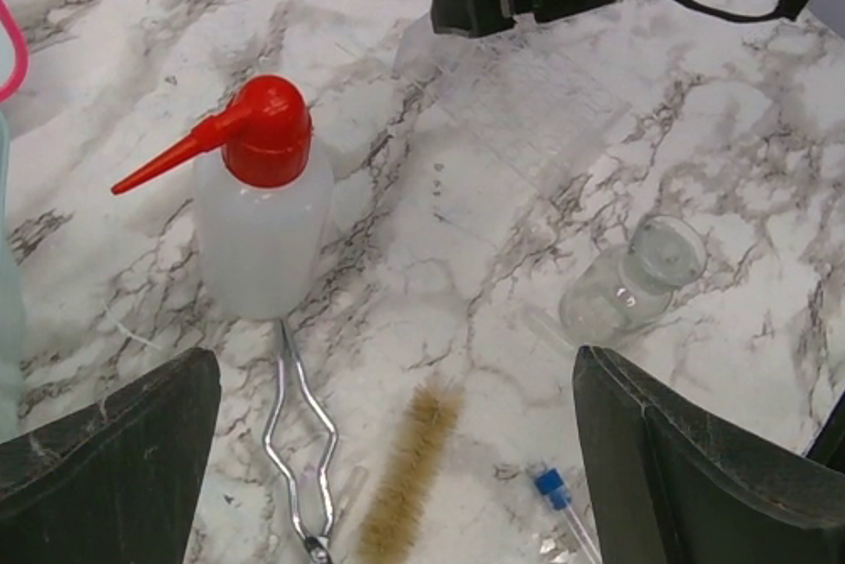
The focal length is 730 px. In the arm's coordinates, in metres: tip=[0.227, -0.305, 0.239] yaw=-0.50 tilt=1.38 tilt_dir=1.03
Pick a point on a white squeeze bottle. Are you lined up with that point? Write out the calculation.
White squeeze bottle: at (262, 222)
Going straight down, the gripper lands at: (305, 535)
Offset right in the image: about -0.036 m
Offset up in the image: about 0.105 m
Image right, in the arm's axes = (cos(yaw), sin(yaw)) = (cos(-0.50), sin(-0.50)) = (0.878, -0.479)
Image up, in the arm's axes = (-sin(yaw), cos(yaw)) = (0.479, 0.878)
Move = offset right * image right + offset up * image up = -0.036 * (0.878, -0.479) + 0.105 * (0.479, 0.878) = (0.019, 0.109) m
New position = tip + move = (0.227, -0.305) + (0.019, 0.109) = (0.246, -0.196) m
Distance to move = sqrt(0.019^2 + 0.109^2) = 0.111 m
Lined up (within 0.02 m)? 0.111 >= 0.02, so no
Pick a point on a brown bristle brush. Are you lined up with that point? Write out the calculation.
Brown bristle brush: at (409, 448)
Going straight down, the gripper lands at: (305, 535)
Offset right in the image: about 0.048 m
Offset up in the image: about 0.044 m
Image right, in the arm's axes = (cos(yaw), sin(yaw)) = (cos(-0.50), sin(-0.50)) = (0.878, -0.479)
Image up, in the arm's axes = (-sin(yaw), cos(yaw)) = (0.479, 0.878)
Move = offset right * image right + offset up * image up = 0.048 * (0.878, -0.479) + 0.044 * (0.479, 0.878) = (0.063, 0.016) m
New position = tip + move = (0.227, -0.305) + (0.063, 0.016) = (0.290, -0.289) m
Distance to move = sqrt(0.063^2 + 0.016^2) = 0.065 m
Lined up (within 0.02 m)? 0.065 >= 0.02, so no
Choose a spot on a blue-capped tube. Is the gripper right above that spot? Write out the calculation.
Blue-capped tube: at (555, 497)
Going straight down, the gripper lands at: (305, 535)
Offset right in the image: about 0.123 m
Offset up in the image: about 0.023 m
Image right, in the arm's axes = (cos(yaw), sin(yaw)) = (cos(-0.50), sin(-0.50)) = (0.878, -0.479)
Image up, in the arm's axes = (-sin(yaw), cos(yaw)) = (0.479, 0.878)
Move = offset right * image right + offset up * image up = 0.123 * (0.878, -0.479) + 0.023 * (0.479, 0.878) = (0.119, -0.039) m
New position = tip + move = (0.227, -0.305) + (0.119, -0.039) = (0.346, -0.344) m
Distance to move = sqrt(0.119^2 + (-0.039)^2) = 0.125 m
Lined up (within 0.02 m)? 0.125 >= 0.02, so no
